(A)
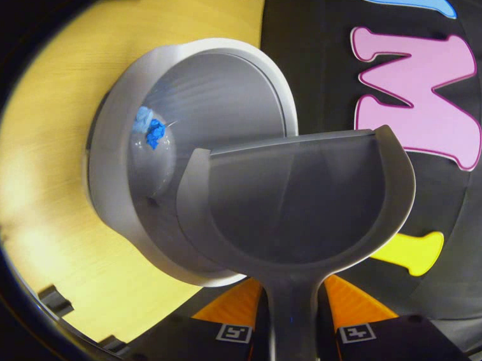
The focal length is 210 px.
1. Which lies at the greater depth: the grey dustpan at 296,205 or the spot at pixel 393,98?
The spot at pixel 393,98.
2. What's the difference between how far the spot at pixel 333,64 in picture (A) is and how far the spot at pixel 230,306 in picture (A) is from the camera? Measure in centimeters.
30.3 centimetres.
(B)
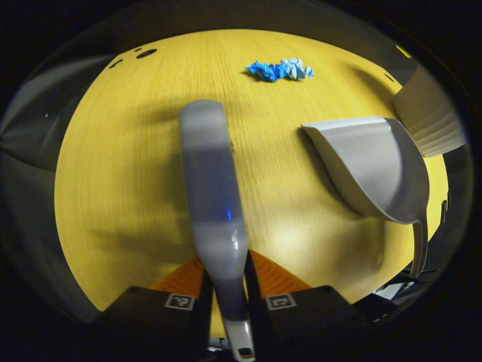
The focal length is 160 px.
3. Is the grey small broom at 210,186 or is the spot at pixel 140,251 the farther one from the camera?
The spot at pixel 140,251.
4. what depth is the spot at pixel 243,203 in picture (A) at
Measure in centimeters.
17.4 centimetres.
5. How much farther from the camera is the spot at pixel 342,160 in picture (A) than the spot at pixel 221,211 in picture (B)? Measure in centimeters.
5.9 centimetres.
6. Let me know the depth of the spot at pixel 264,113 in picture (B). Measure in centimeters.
16.8 centimetres.
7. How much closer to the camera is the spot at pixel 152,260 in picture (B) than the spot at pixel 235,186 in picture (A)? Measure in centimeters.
5.5 centimetres.
